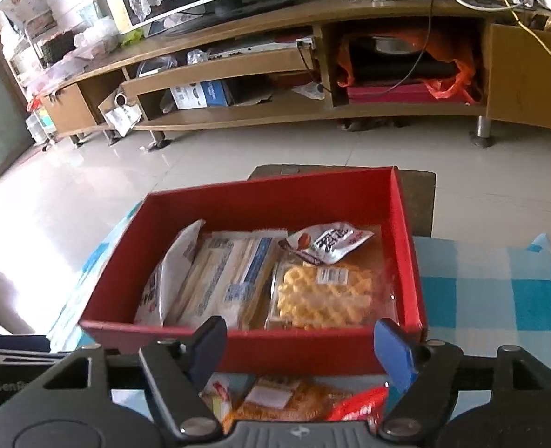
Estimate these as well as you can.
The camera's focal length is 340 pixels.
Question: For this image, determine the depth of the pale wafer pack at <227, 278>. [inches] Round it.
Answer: approx. 13 inches

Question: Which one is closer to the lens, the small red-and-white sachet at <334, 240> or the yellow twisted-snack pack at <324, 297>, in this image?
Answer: the yellow twisted-snack pack

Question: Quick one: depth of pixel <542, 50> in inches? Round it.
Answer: approx. 19 inches

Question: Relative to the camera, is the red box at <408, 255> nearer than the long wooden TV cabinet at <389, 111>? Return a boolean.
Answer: true

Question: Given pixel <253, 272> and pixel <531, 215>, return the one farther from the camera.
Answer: pixel <531, 215>

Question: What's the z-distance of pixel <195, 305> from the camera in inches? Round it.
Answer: approx. 12 inches

